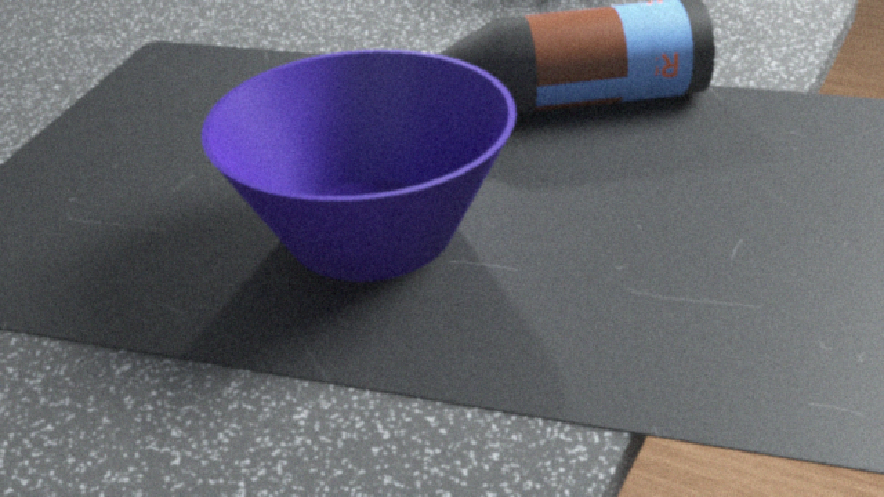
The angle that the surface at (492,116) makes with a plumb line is 26 deg.
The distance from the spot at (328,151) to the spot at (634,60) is 209 millimeters.
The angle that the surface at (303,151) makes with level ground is 64 deg.
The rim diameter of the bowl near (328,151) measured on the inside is 160 millimeters.
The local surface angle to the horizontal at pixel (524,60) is 59 deg.
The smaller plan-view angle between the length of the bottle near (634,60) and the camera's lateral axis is 8 deg.
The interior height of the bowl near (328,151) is 69 millimeters.
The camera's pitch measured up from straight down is 55 deg.
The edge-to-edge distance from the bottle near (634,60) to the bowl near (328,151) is 52 millimeters.
